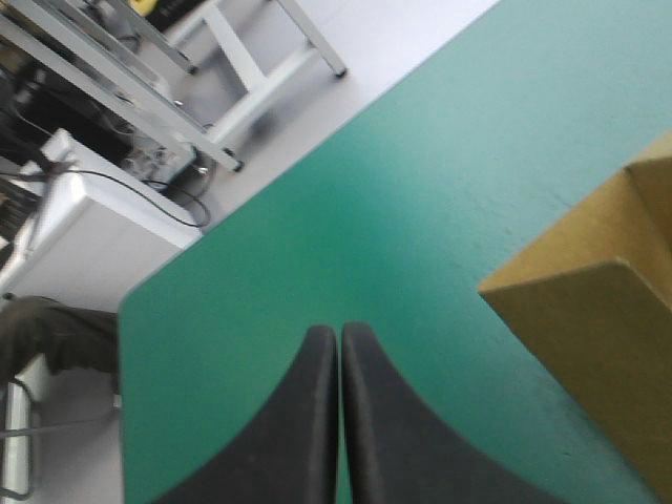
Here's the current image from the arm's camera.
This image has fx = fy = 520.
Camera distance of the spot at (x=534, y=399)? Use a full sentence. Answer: The camera is separated from the spot at (x=534, y=399) by 14.6 inches.
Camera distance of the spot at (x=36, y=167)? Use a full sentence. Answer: The camera is separated from the spot at (x=36, y=167) by 71.9 inches.
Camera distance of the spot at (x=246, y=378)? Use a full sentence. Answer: The camera is separated from the spot at (x=246, y=378) by 20.5 inches.
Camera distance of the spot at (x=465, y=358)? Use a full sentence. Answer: The camera is separated from the spot at (x=465, y=358) by 16.2 inches.
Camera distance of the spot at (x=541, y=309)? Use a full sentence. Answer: The camera is separated from the spot at (x=541, y=309) by 9.7 inches.
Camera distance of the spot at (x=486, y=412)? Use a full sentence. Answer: The camera is separated from the spot at (x=486, y=412) by 15.2 inches.
